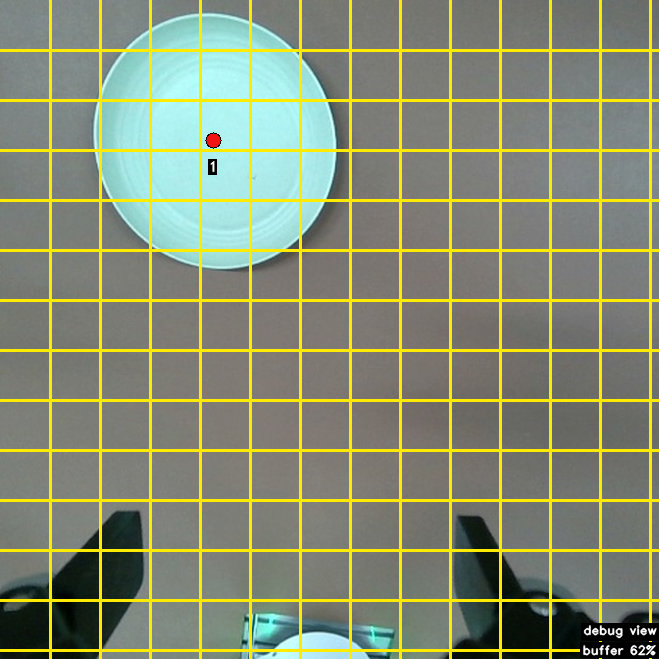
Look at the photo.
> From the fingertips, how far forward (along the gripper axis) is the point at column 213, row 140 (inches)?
14.5
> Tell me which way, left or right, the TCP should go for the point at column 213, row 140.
left
